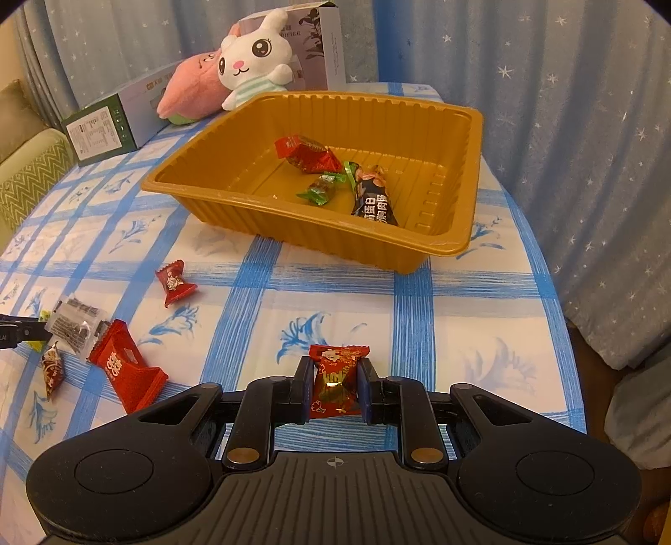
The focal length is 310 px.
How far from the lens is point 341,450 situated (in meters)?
0.158

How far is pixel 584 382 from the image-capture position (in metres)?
0.839

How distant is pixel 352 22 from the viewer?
0.461 meters

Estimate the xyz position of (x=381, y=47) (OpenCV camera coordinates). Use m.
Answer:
(0.101, -0.519, 0.519)

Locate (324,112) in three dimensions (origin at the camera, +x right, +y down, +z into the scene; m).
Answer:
(-0.012, -0.206, 0.322)

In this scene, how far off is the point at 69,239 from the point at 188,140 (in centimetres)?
25.4

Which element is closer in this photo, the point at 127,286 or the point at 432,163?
the point at 127,286

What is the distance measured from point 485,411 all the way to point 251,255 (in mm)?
222

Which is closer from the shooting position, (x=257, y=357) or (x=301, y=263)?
(x=257, y=357)

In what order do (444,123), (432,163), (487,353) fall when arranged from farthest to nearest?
(432,163) → (444,123) → (487,353)

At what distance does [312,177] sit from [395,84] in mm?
413

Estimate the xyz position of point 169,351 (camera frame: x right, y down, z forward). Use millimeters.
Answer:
(-122, 46, 207)

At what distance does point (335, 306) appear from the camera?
0.718ft

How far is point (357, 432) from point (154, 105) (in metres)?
0.663

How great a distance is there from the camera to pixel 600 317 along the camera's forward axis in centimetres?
81.0

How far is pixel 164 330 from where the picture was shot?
0.219m

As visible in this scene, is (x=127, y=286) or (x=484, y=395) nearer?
(x=484, y=395)

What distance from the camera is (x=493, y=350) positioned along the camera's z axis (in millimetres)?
184

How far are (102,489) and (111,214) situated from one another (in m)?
0.417

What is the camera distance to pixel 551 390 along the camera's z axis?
0.159 meters

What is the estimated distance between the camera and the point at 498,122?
1.768 ft

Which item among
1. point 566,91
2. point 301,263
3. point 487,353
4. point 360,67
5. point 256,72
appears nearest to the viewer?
point 487,353

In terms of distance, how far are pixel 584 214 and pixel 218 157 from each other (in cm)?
82.3
